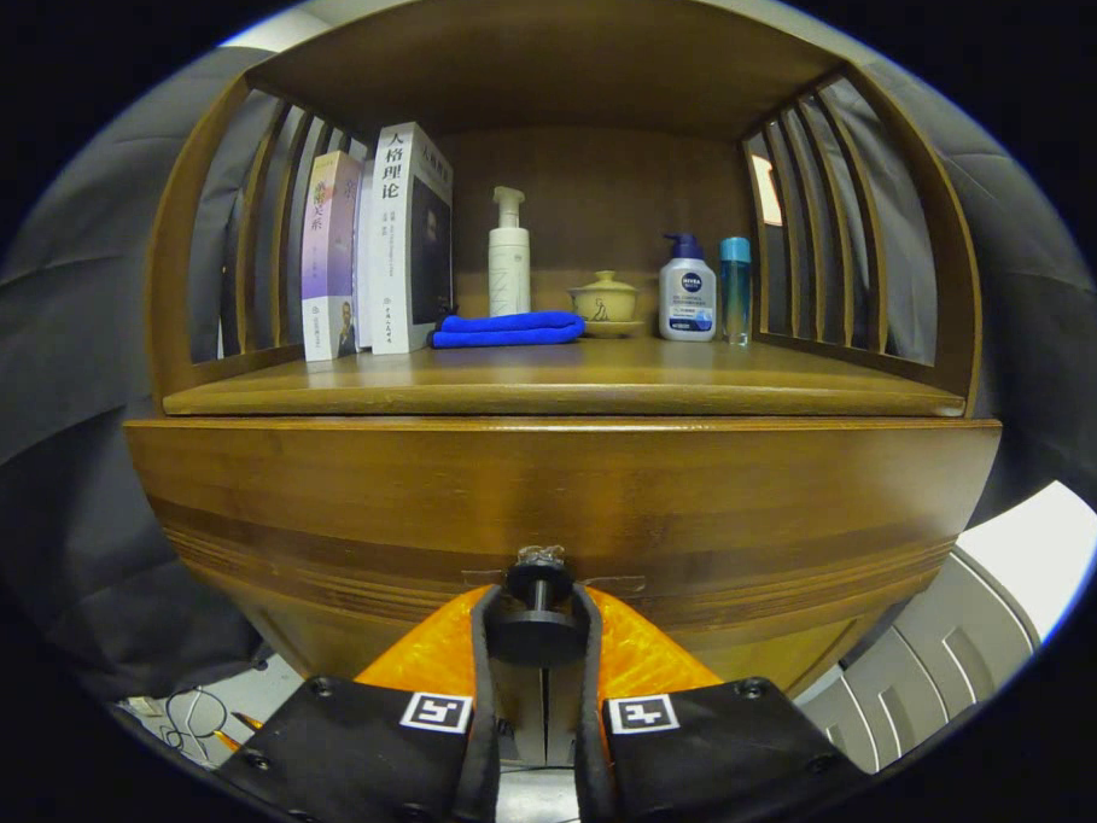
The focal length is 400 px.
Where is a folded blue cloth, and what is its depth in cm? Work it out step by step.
Position in the image: (508, 330)
Endpoints: (433, 332), (584, 326)
Size in the image = √((584 − 433)² + (332 − 326)²) = 151 px
True size ≈ 13.0 cm
Depth = focal length × true size ÷ size in the image = 400 × 13.0 ÷ 151 = 34.4 cm
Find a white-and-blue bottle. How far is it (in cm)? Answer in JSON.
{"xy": [687, 295], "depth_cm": 36.5}
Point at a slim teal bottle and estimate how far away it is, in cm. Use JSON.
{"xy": [735, 286], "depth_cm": 36.4}
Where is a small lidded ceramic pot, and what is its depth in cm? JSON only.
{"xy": [605, 301], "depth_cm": 37.0}
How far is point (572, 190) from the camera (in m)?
0.41
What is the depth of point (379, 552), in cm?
16.2
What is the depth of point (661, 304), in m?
0.38
